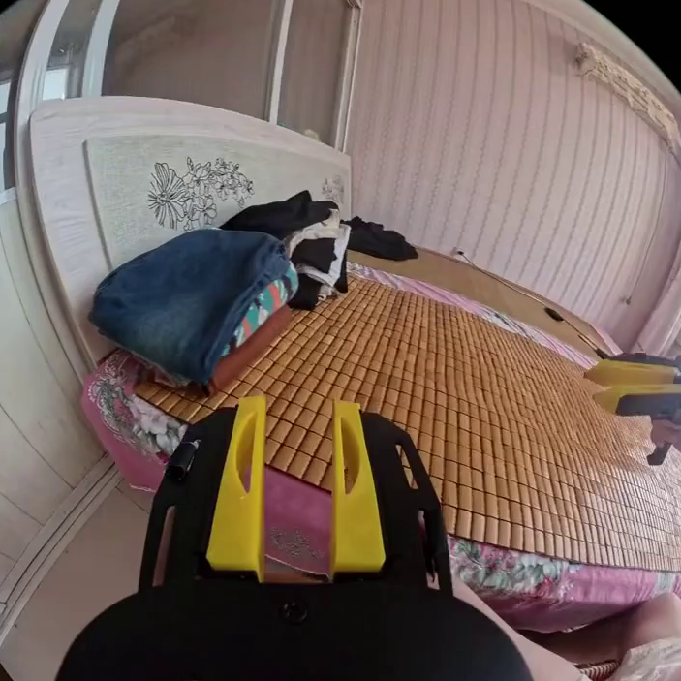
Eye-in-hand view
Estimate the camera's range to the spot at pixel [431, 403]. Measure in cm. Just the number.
51.2
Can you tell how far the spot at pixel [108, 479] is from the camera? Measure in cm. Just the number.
65.1
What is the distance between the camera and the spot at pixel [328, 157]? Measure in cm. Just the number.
145.4
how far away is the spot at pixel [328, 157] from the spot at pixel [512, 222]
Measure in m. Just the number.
1.373
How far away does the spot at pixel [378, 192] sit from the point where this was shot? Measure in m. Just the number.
1.946
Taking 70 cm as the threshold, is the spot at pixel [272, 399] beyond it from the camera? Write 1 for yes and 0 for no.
0
